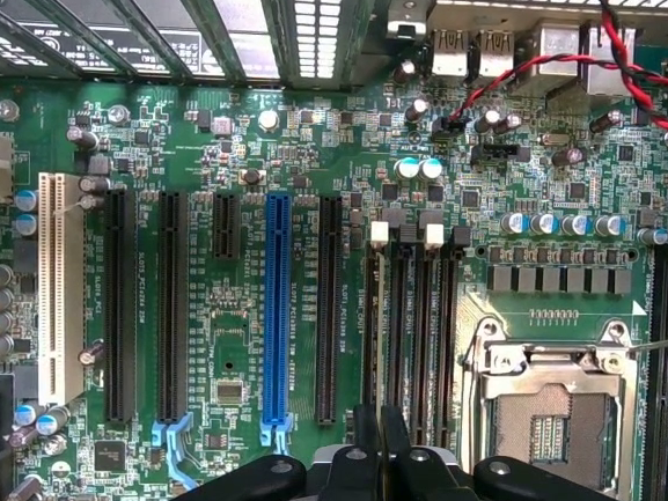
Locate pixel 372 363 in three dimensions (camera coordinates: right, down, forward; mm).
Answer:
(16, 47, 189)

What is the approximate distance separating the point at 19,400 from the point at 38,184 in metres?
0.087

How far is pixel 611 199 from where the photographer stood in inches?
7.51

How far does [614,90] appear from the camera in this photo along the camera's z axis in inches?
6.25

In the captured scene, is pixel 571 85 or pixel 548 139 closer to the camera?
pixel 571 85

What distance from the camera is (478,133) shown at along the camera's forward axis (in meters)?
0.187

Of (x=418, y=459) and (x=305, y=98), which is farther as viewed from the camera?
(x=305, y=98)

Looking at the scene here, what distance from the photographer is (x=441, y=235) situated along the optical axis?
16.9cm

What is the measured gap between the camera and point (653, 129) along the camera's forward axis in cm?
19.1

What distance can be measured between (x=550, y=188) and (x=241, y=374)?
0.151m

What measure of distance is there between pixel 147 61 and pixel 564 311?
20.0 centimetres

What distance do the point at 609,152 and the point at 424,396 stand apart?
130 millimetres

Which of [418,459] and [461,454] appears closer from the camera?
[418,459]

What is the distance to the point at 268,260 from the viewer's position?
0.583 feet

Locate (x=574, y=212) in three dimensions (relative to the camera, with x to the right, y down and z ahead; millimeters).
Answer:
(103, -16, 191)

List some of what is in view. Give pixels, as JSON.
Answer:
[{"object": "ram", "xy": [380, 420]}]

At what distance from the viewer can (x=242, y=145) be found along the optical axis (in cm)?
18.4

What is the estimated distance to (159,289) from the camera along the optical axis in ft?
0.595
